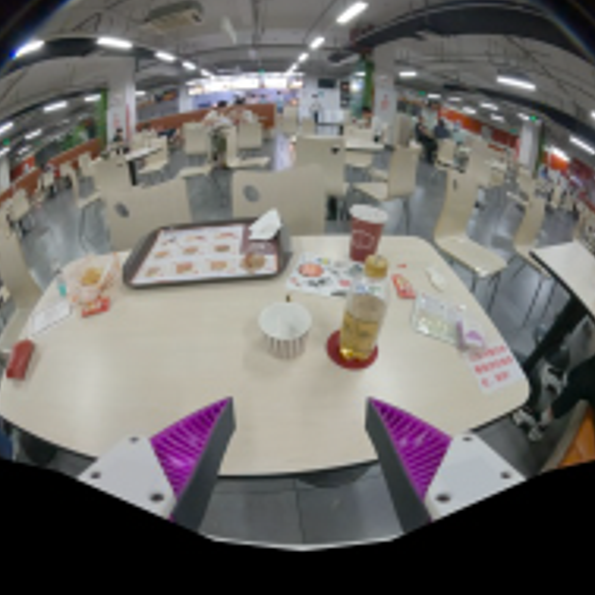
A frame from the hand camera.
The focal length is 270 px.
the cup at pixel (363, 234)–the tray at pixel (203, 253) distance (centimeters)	39.6
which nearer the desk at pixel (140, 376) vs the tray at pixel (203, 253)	desk
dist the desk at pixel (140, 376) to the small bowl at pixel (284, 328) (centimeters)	26.8
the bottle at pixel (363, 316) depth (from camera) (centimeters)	36.6
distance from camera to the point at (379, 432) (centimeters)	11.4
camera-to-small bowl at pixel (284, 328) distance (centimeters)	47.7
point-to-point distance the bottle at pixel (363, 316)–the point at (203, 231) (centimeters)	57.6
